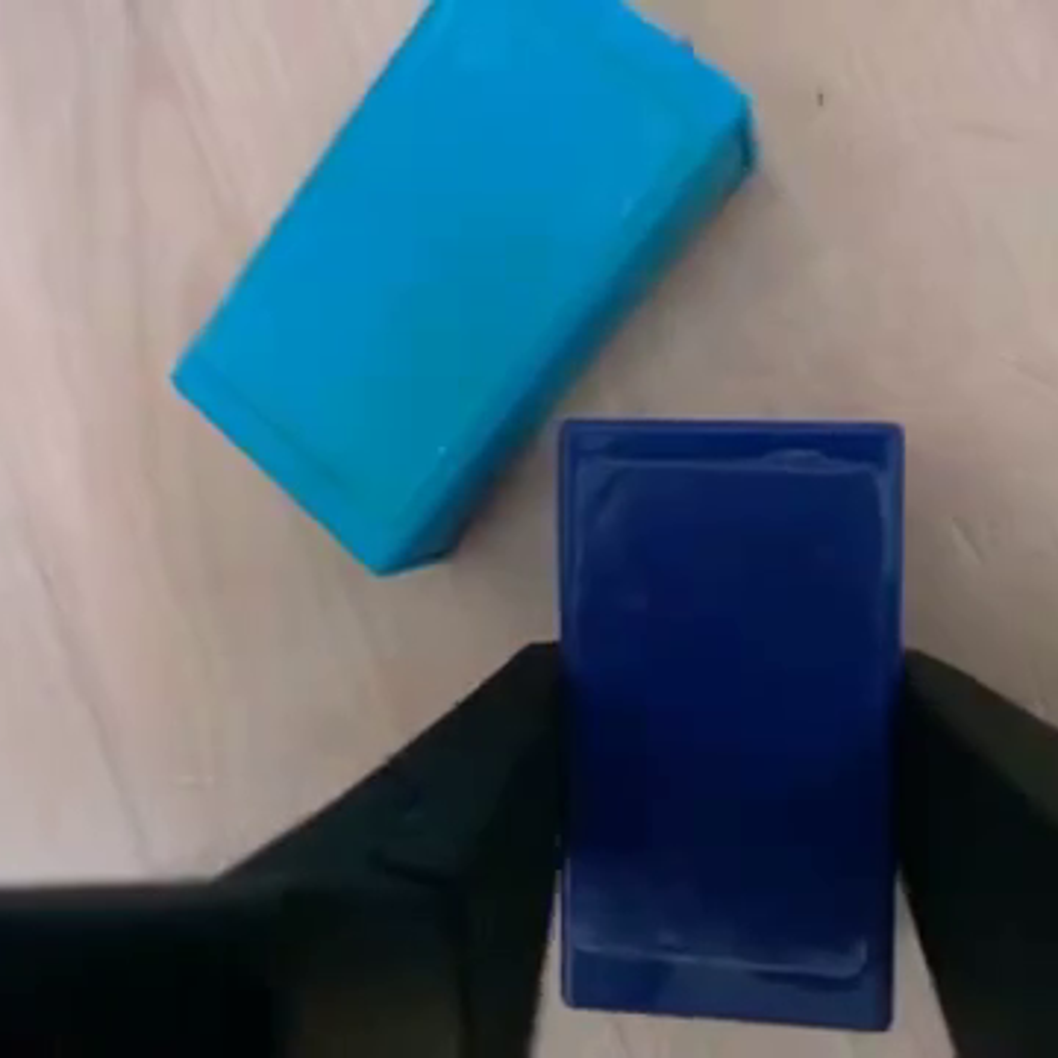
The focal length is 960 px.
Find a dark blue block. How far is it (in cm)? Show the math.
Position in the image: (727, 515)
Edge pixels: (571, 724), (891, 724)
Apparent size = 891 - 571 = 320 px
Actual size ≈ 3.0 cm
Distance from the camera = focal length * actual size / apparent size = 960 * 3.0 / 320 = 9.0 cm
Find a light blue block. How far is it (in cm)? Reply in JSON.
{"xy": [539, 151], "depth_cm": 8.6}
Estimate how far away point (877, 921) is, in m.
0.089
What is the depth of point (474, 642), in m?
0.104
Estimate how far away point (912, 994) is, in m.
0.101
